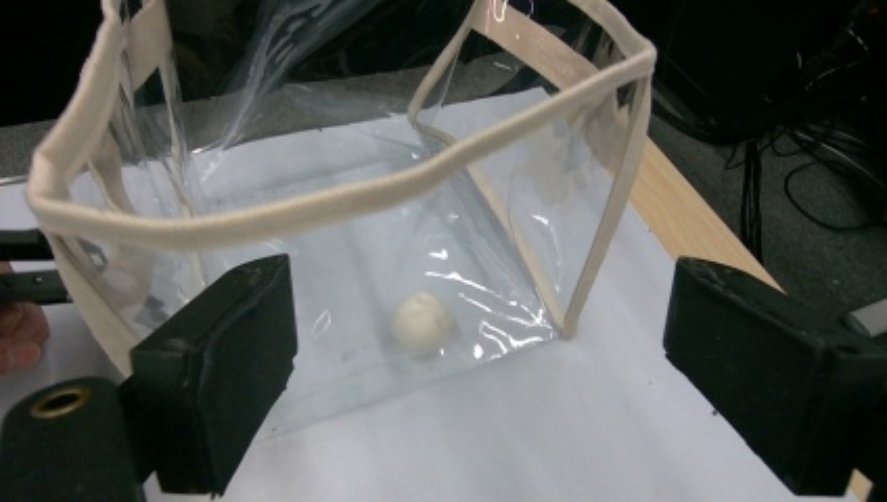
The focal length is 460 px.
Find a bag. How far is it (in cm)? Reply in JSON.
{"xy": [431, 178], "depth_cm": 13.3}
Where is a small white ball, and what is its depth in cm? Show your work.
Pixel: (423, 321)
Edges: (401, 345), (443, 303)
Apparent size = √((443 - 401)² + (345 - 303)²) = 59 px
Physical size ≈ 4.3 cm
Distance = focal length · physical size / apparent size = 460 · 4.3 / 59 = 33.5 cm
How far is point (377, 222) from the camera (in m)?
0.38
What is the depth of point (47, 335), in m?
0.28
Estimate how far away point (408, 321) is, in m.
0.33
